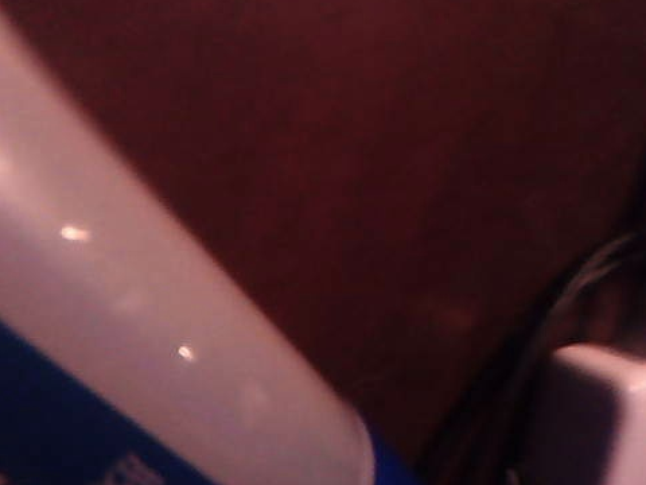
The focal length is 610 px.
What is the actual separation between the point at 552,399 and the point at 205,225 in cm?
10.7

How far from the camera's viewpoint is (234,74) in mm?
100

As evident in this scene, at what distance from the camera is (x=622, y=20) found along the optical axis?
14.6 centimetres

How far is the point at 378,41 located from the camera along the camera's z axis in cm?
11.2

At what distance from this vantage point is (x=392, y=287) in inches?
4.96

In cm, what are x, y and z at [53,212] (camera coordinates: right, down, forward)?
(-3.2, -0.4, 7.6)

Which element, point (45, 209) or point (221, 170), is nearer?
point (45, 209)

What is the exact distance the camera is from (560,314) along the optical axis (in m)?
0.156

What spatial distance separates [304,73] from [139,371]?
57 mm

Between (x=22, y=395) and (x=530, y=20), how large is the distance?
0.118m

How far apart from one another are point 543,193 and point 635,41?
4.7cm

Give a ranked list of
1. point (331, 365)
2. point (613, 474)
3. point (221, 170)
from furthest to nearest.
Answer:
point (613, 474)
point (331, 365)
point (221, 170)

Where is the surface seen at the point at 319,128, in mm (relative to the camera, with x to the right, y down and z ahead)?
(-1, -20, 110)

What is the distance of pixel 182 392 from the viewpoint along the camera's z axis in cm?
8.1

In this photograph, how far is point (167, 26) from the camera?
94mm

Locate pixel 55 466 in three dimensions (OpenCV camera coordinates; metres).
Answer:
(-0.031, 0.026, 0.075)

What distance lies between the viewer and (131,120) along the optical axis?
0.310ft

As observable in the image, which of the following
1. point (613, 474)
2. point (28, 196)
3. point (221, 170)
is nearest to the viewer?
point (28, 196)

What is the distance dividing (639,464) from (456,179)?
8.5 centimetres

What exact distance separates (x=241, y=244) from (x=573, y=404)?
0.331 ft

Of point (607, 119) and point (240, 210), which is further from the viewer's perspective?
point (607, 119)

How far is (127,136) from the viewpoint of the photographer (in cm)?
9.5

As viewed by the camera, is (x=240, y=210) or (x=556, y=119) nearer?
(x=240, y=210)
